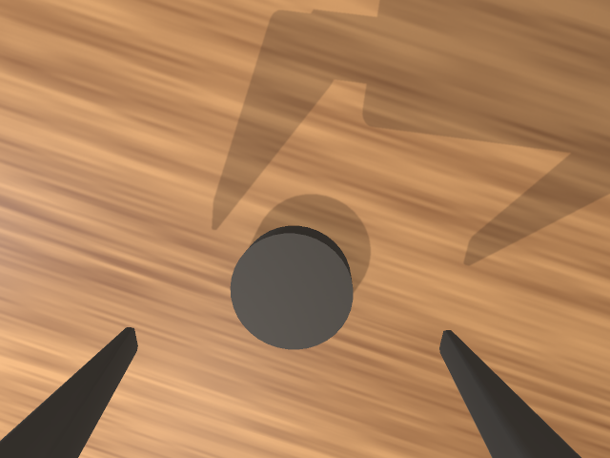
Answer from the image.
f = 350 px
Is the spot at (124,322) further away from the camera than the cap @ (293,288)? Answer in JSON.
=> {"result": true}
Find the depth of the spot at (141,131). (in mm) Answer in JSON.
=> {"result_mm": 149}
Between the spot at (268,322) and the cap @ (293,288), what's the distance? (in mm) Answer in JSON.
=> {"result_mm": 19}
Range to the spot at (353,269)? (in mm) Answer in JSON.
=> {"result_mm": 155}
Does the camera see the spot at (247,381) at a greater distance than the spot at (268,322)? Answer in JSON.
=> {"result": true}
